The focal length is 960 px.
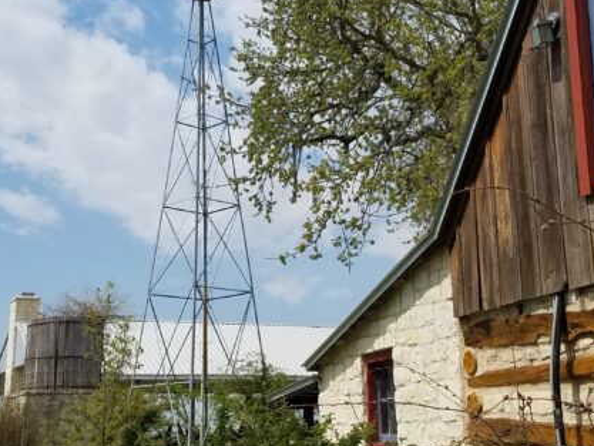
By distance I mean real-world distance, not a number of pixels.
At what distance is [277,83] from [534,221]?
11.1m

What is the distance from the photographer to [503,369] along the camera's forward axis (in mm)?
7839

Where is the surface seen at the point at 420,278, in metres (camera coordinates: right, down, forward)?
(1.23, 0.55, 9.54)

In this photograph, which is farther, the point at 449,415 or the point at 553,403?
the point at 449,415

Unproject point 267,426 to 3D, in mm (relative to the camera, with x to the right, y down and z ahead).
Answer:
(-240, 1647, 7871)

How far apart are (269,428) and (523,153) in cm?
297

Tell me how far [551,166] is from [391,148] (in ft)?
33.9

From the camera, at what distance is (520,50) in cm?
748

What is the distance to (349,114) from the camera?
17789mm

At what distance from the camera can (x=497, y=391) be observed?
798 centimetres

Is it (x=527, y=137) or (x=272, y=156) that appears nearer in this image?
(x=527, y=137)

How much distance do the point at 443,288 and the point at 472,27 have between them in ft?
27.5

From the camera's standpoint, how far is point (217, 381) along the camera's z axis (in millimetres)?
22388

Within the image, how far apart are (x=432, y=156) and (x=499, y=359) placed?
7.81m

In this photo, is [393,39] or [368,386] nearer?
[368,386]

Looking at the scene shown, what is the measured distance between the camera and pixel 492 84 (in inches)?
306

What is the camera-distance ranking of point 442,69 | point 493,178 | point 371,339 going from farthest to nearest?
point 442,69 > point 371,339 > point 493,178

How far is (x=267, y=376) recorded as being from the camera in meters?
21.5

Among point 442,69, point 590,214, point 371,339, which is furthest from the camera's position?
point 442,69

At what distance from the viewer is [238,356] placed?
118 feet

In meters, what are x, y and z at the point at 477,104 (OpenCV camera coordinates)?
(1.50, -0.98, 7.90)

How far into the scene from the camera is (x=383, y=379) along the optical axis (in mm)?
11023

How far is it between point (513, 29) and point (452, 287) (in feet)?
8.06
